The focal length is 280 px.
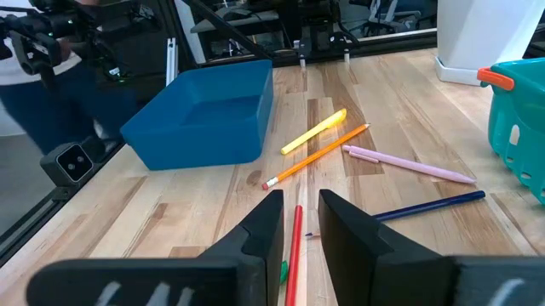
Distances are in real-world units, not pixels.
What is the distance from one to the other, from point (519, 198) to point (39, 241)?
0.51 m

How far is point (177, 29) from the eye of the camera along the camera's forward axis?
68.5 cm

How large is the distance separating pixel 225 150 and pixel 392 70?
413 mm

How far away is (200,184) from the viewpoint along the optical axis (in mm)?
352

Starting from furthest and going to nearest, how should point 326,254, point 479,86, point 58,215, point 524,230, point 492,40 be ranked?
1. point 479,86
2. point 492,40
3. point 58,215
4. point 524,230
5. point 326,254

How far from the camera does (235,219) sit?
29.3cm

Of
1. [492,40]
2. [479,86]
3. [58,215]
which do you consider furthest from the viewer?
[479,86]

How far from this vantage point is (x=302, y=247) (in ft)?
0.82

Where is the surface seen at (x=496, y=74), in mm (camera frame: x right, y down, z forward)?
(205, -74, 256)

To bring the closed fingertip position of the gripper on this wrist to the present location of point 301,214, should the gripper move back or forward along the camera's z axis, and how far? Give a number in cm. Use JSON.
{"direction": "forward", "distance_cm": 17.3}

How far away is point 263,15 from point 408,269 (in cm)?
118.3

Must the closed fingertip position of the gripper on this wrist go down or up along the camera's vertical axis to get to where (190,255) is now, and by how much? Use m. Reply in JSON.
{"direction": "down", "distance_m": 0.080}

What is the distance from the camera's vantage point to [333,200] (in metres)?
0.09

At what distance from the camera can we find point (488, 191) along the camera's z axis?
271 mm

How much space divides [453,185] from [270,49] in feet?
2.02

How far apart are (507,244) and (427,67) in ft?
1.43

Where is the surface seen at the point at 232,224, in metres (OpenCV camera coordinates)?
(-0.046, 0.075, 0.287)

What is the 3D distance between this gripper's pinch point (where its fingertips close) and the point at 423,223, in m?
0.20

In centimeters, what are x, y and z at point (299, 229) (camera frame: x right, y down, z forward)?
(2.1, 7.4, 26.8)

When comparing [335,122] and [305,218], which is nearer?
[305,218]

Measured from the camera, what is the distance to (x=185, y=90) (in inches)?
21.69

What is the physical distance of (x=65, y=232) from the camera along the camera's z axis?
316mm

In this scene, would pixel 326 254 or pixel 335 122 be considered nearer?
pixel 326 254

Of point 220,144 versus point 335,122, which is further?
point 335,122

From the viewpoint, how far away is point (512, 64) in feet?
0.94

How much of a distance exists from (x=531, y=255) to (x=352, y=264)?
22.9 centimetres

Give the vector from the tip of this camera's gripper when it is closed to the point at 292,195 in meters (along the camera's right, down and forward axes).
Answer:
(0.006, 0.029, 0.202)
